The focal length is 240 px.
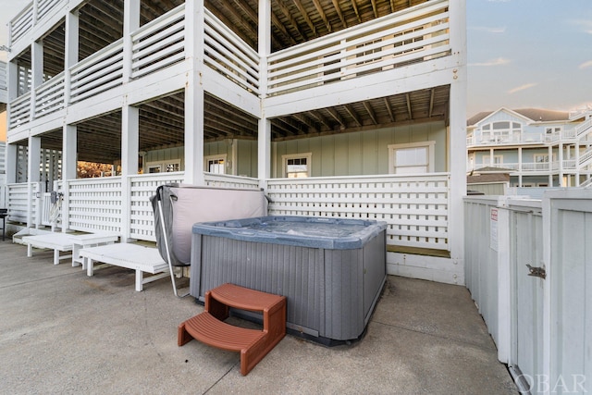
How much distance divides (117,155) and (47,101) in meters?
4.65

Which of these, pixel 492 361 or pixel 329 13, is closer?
pixel 492 361

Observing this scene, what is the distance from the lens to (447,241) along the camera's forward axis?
374 cm

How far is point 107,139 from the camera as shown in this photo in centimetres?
822

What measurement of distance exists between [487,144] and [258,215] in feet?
66.5

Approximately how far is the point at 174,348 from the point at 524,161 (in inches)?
943

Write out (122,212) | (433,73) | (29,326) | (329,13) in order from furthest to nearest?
(329,13) > (122,212) > (433,73) > (29,326)

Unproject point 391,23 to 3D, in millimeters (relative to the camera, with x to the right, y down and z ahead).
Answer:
(1721, -3126, 4238)

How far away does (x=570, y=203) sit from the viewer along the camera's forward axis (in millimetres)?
949

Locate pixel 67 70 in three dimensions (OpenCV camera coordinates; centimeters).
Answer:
(-549, -304, 566)

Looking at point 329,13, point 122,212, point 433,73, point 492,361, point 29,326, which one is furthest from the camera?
point 329,13

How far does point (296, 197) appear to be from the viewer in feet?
16.6

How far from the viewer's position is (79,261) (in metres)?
4.14

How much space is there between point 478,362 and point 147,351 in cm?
252

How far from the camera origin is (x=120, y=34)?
21.2ft

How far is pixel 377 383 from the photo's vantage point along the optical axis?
1537 mm

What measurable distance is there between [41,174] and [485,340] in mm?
13049

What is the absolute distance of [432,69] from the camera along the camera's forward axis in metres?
3.87

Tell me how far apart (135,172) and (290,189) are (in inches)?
120

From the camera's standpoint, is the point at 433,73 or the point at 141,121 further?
the point at 141,121

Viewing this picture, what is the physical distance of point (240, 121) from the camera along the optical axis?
6523 millimetres

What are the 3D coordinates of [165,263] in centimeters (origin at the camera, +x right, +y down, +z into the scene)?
(-170, 85, 306)

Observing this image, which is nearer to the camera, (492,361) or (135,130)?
(492,361)
